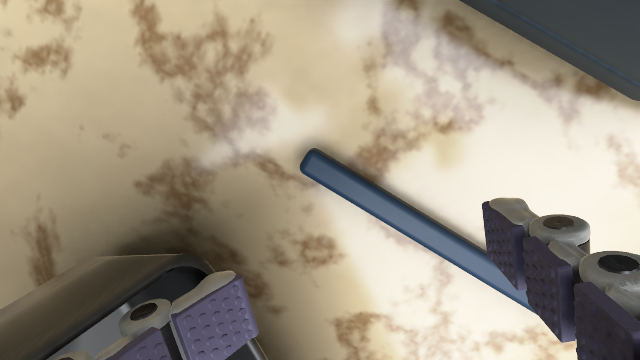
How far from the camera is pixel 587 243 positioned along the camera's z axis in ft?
0.35

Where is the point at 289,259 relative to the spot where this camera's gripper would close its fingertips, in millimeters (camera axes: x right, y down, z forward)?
(-22, 15, 78)

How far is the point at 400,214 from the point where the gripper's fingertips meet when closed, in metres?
0.06

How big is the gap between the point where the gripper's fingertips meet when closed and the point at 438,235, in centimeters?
7.4

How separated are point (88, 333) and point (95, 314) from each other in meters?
0.14

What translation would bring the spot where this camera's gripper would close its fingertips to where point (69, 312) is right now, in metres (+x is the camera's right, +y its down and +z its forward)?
(-0.082, 0.011, -0.024)

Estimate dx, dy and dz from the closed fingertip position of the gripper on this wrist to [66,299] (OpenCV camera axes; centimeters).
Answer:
(-9.7, 1.4, -0.2)

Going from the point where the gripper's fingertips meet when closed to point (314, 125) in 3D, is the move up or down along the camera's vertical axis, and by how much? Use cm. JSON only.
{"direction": "up", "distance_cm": 5.7}

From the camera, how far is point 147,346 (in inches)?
4.14

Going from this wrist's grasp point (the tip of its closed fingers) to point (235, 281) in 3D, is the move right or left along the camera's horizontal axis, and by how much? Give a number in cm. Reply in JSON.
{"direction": "left", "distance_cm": 3.1}

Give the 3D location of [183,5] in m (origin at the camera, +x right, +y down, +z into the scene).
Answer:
(-0.066, -0.084, 0.192)

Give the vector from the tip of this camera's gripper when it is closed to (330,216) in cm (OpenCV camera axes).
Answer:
(0.1, -1.0, 6.8)

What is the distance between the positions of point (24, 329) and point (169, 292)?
52 millimetres

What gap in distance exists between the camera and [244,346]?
14.3 centimetres

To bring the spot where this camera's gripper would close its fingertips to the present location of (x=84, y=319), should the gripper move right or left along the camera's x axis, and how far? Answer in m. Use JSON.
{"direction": "left", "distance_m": 0.070}

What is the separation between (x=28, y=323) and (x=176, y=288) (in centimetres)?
4.9

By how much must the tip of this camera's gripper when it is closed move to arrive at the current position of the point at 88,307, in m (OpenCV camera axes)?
(-0.073, 0.008, -0.029)

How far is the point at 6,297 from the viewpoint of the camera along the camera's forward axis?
0.26 meters

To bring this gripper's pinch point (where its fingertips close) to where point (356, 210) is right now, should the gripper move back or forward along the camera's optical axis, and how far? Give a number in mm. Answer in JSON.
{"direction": "forward", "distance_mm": 65}

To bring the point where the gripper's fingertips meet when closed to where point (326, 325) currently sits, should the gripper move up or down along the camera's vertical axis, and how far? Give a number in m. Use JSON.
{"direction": "down", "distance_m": 0.056}
